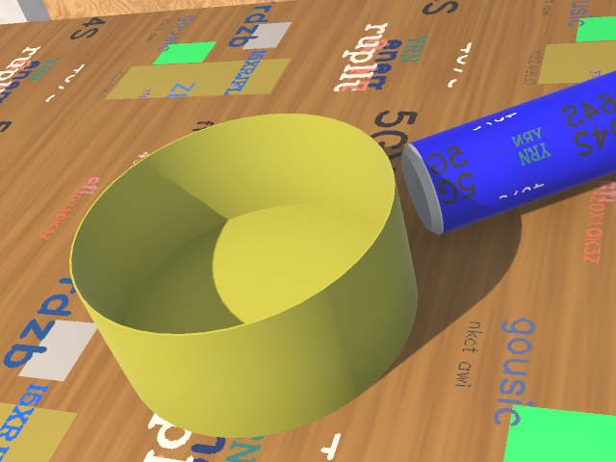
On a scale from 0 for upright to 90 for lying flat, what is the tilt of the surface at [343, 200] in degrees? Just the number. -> 1
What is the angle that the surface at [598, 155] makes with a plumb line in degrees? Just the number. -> 7
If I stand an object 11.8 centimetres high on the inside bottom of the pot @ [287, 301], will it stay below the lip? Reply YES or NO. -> NO
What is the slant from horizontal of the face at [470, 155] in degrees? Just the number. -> 32
